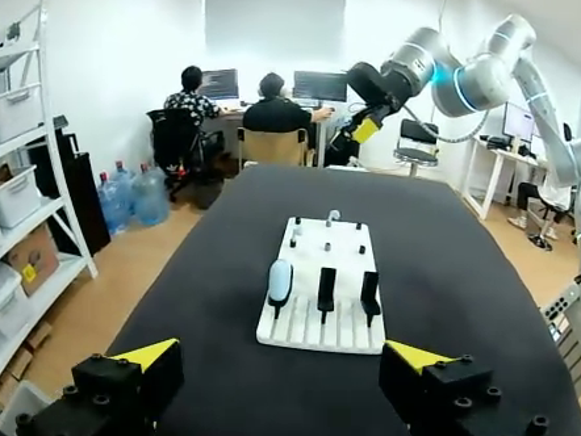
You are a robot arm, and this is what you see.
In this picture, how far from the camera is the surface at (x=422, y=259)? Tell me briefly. Maybe 0.46 m.
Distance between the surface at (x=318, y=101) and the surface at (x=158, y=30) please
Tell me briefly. Just about 1.88 m.
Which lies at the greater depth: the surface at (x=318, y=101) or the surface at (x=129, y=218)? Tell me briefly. The surface at (x=318, y=101).
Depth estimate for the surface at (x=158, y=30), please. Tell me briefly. Close to 2.17 m.
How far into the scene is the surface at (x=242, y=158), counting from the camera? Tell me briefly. Around 1.91 m.
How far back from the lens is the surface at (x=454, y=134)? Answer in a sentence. The camera is 2.52 m from the surface at (x=454, y=134).
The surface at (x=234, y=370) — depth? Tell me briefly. Around 0.27 m.
